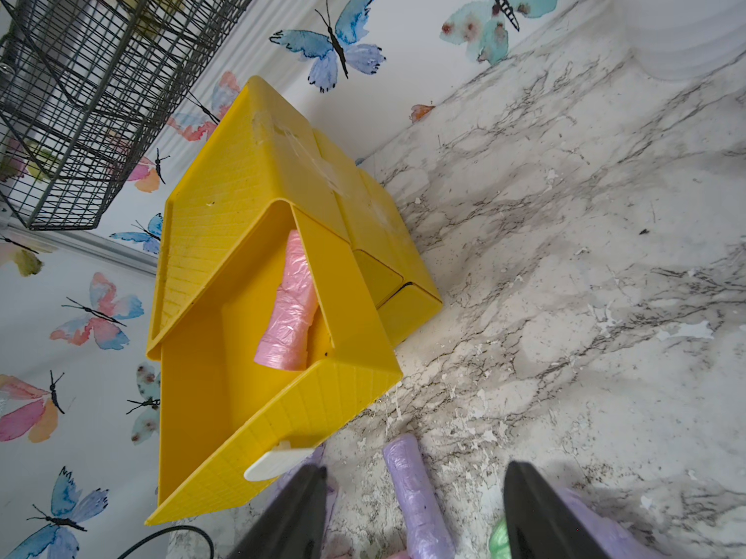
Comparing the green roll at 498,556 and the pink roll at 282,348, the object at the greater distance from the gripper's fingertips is the green roll.
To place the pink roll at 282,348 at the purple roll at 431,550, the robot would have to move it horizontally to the right in the image.
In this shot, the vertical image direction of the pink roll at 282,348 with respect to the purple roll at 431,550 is up.
